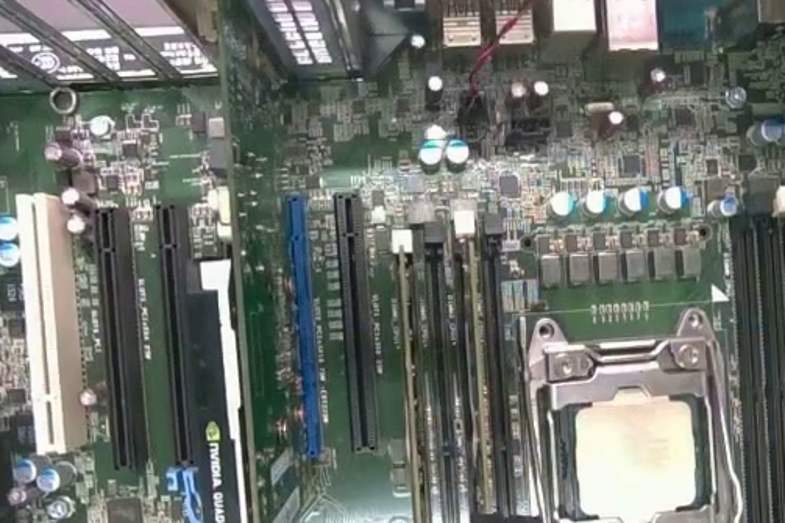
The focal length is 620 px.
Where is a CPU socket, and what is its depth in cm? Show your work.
Position in the image: (635, 486)
Edge pixels: (527, 456), (730, 443)
Size in pixels = sqrt((730 - 527)^2 + (456 - 443)^2) = 203 px
Real size: about 7.5 cm
Distance = focal length * real size / size in pixels = 620 * 7.5 / 203 = 22.9 cm
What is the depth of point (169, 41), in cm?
18.8
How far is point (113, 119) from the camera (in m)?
0.215
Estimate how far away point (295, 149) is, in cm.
22.0
